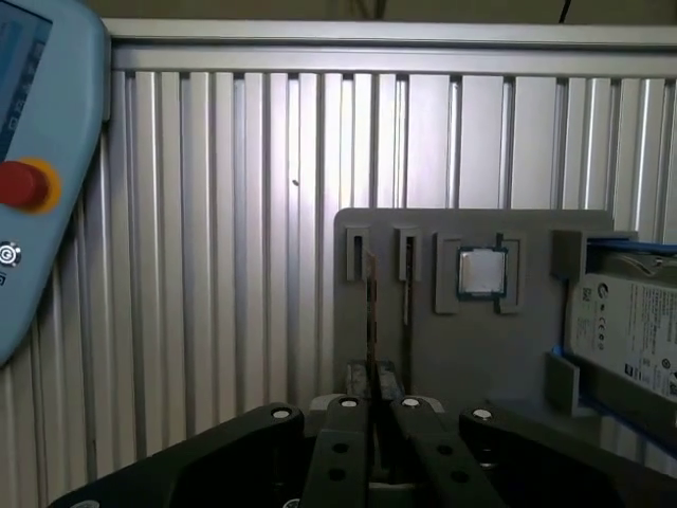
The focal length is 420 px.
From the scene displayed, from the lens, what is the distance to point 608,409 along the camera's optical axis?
259mm

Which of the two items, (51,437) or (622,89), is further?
(51,437)

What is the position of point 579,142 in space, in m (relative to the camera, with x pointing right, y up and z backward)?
(0.177, 0.086, -0.305)

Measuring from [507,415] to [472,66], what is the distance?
266 mm

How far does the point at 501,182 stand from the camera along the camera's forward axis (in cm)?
30.9

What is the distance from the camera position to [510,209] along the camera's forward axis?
0.308 m

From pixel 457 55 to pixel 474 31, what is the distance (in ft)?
0.064

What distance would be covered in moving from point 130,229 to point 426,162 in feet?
0.739

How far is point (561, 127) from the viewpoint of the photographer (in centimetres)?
30.5

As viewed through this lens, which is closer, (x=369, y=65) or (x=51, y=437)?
(x=369, y=65)

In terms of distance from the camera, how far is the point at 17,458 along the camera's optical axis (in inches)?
12.92

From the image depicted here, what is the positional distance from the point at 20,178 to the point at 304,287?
195mm

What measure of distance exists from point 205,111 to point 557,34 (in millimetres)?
259

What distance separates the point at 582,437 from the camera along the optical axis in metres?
0.321

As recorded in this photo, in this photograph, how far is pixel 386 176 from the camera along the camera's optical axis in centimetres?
30.7

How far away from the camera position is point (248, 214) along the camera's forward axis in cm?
30.9

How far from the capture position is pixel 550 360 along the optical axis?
0.305m

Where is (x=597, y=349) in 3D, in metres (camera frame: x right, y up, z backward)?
(0.167, -0.059, -0.269)

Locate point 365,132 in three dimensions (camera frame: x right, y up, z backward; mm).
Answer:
(19, 92, -305)

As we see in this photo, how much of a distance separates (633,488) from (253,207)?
0.892 ft
